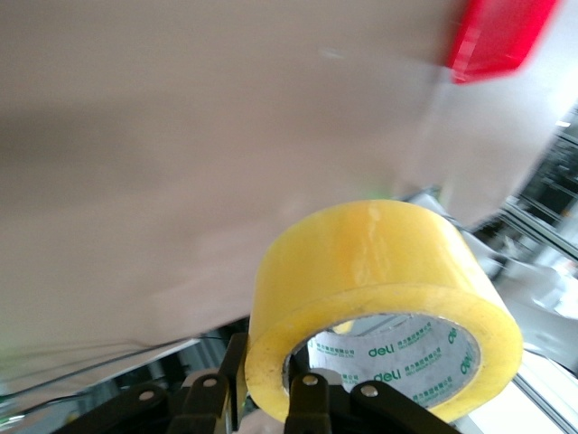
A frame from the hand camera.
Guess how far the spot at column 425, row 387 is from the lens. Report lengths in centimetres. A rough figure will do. About 16 cm.
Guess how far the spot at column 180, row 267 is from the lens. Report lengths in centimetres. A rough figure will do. About 64 cm.
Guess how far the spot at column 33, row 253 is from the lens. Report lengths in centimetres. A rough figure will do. About 47 cm.
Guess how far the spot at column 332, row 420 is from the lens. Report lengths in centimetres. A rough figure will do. About 11 cm.
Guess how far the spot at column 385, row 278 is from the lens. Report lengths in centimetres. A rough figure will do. About 11 cm.
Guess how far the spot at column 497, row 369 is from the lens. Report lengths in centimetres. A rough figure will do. About 14 cm.
